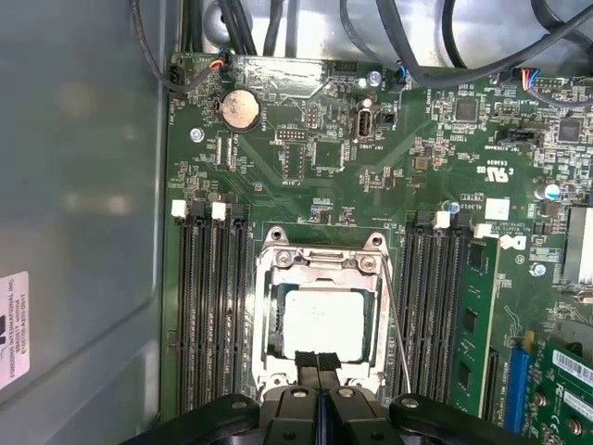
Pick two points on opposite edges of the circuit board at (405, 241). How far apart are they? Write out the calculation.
Physical size ~ 22.8 cm
Edges: (165, 237), (564, 244)
Apparent size = sqrt((564 - 165)**2 + (244 - 237)**2) = 399 px
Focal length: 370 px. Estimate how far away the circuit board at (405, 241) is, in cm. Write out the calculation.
Depth = focal length * physical size / apparent size = 370 * 22.8 / 399 = 21.1 cm
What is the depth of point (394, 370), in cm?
21.2
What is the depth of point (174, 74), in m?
0.191
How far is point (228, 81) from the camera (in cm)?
20.0
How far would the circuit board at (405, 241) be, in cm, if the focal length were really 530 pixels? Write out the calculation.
Depth = focal length * physical size / apparent size = 530 * 22.8 / 399 = 30.3 cm
